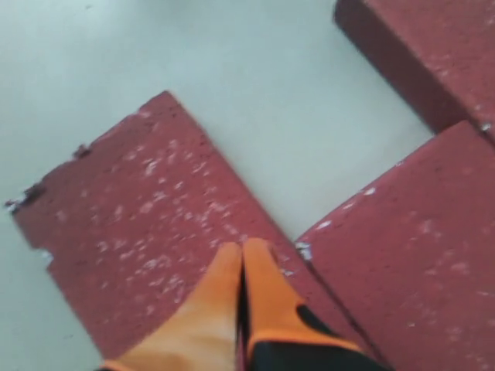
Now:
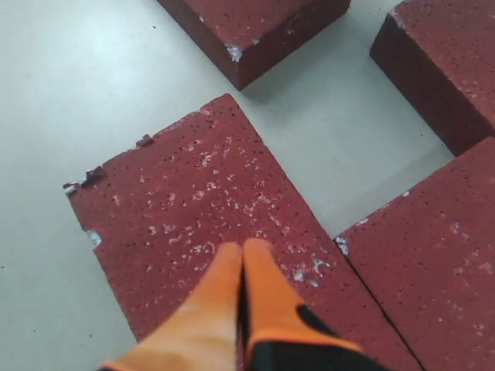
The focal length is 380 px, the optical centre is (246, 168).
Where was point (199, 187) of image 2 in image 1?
[145, 198]
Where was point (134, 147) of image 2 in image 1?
[71, 159]
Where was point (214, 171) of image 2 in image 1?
[160, 180]
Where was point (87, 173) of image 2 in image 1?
[25, 191]
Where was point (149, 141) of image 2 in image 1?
[86, 152]
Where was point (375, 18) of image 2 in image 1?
out of view
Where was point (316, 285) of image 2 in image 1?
hidden
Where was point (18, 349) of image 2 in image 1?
out of view
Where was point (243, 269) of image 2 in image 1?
on the gripper
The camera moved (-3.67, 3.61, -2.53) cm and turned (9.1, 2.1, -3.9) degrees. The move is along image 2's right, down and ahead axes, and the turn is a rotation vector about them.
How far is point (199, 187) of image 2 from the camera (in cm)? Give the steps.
Same point in image 1: (145, 198)
Lens distortion: small
Without the rotation = (145, 198) rotated by (-9.1, -2.1, 3.9) degrees = (123, 253)
Disparity in x = 123 - 199 = -76 px
Pixels from centre = 123 - 246 = -123 px
Depth = (focal length * move right - pixels from centre * move ahead) / disparity = (380 * (-3.67) - (-123) * (-2.53)) / (-76) = (-1394.6 - 311.19) / (-76) = -1705.79 / (-76) = 22.4 cm
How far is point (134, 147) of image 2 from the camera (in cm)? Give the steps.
Same point in image 1: (71, 159)
Lens distortion: small
Without the rotation = (71, 159) rotated by (-9.1, -2.1, 3.9) degrees = (52, 207)
Disparity in x = 52 - 134 = -82 px
Pixels from centre = 52 - 246 = -194 px
Depth = (focal length * move right - pixels from centre * move ahead) / disparity = (380 * (-3.67) - (-194) * (-2.53)) / (-82) = (-1394.6 - 490.82) / (-82) = -1885.42 / (-82) = 23.0 cm
